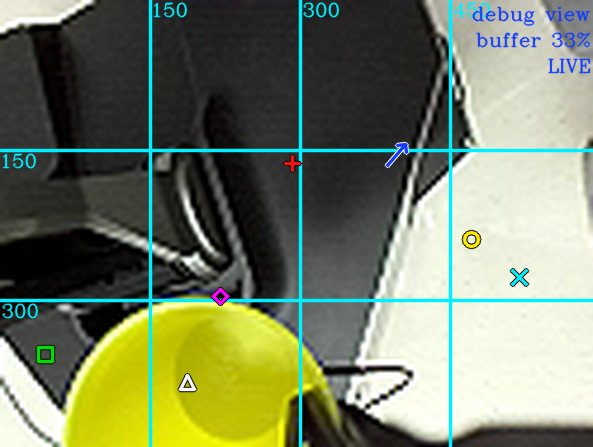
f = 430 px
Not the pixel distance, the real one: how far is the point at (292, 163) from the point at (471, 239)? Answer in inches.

About 16.1 inches

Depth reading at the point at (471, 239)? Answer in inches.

About 27.6 inches

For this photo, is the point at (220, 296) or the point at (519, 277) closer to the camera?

The point at (220, 296)

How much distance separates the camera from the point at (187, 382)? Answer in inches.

About 7.3 inches

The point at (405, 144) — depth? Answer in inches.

About 15.5 inches

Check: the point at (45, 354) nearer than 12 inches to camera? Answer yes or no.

No

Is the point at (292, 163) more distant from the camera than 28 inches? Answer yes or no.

No

